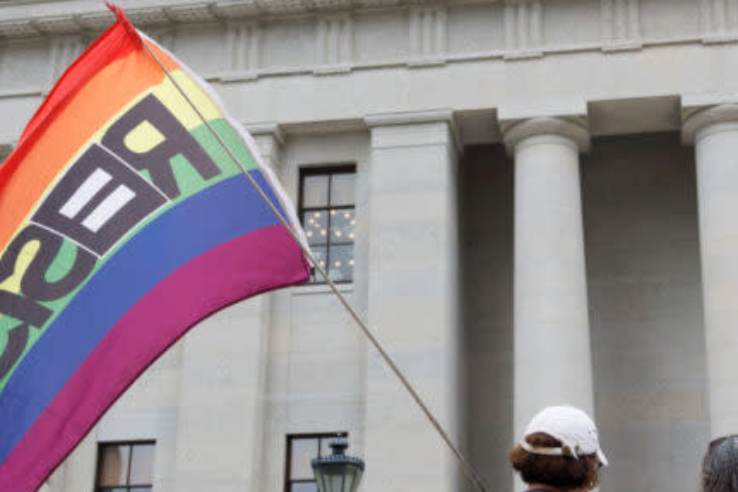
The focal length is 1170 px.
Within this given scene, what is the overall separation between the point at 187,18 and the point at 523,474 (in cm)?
2163

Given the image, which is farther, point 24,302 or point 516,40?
point 516,40

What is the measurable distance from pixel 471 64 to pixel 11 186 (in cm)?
1713

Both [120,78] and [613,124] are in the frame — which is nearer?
[120,78]

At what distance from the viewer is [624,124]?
23.2m

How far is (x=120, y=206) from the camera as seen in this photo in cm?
696

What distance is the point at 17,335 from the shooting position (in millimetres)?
6418

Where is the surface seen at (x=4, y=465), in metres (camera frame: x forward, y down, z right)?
(5.97, 1.09, -1.81)

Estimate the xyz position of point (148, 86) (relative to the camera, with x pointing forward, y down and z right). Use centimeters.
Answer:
(738, -98, -136)

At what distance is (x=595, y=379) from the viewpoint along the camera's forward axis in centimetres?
2382

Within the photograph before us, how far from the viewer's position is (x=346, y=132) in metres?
24.0

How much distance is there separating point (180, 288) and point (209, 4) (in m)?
18.3

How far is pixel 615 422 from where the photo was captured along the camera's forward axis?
23581 mm

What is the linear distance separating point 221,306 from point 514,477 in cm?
1698

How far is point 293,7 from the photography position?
24.2 metres

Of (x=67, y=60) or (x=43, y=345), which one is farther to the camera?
(x=67, y=60)

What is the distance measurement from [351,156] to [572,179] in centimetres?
454

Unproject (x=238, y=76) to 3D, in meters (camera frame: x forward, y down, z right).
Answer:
(24.15, -3.44, -2.63)

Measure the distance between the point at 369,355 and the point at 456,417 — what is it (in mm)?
2018

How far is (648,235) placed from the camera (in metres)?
24.9

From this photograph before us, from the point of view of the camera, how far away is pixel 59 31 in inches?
994
